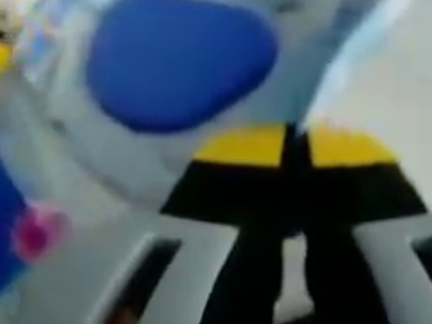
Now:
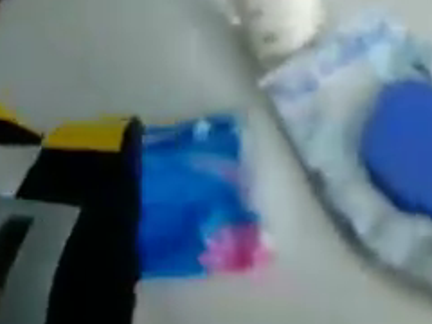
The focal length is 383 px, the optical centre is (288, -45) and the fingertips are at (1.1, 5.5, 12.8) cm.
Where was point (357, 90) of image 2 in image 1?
[84, 28]
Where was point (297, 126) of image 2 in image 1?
[40, 86]
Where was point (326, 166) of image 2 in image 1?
[65, 114]
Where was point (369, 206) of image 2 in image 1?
[108, 138]
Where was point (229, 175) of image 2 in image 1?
out of view
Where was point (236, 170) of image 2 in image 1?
out of view
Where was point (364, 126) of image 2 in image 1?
[88, 60]
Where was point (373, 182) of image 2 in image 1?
[108, 113]
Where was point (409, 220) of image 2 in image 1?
[147, 139]
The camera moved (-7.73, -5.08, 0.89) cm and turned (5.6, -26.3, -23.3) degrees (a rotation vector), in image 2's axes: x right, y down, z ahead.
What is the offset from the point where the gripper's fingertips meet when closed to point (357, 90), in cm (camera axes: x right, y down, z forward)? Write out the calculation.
Same point in image 1: (84, 28)
Lens distortion: too large to triangulate
Depth ≈ 22.4 cm
Right of the camera ≈ 4.3 cm
Down from the camera ≈ 8.4 cm
From the fingertips = (right, down, depth) − fingertips = (4.3, 8.4, 22.4) − (1.1, 5.5, 12.8) = (3.2, 2.9, 9.6) cm
Between the fingers? no
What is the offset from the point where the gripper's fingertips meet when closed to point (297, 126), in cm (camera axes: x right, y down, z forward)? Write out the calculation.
Same point in image 1: (40, 86)
Lens distortion: too large to triangulate
Depth ≈ 20.6 cm
Right of the camera ≈ 0.5 cm
Down from the camera ≈ 9.9 cm
From the fingertips = (right, down, depth) − fingertips = (0.5, 9.9, 20.6) − (1.1, 5.5, 12.8) = (-0.6, 4.4, 7.8) cm
Between the fingers? no
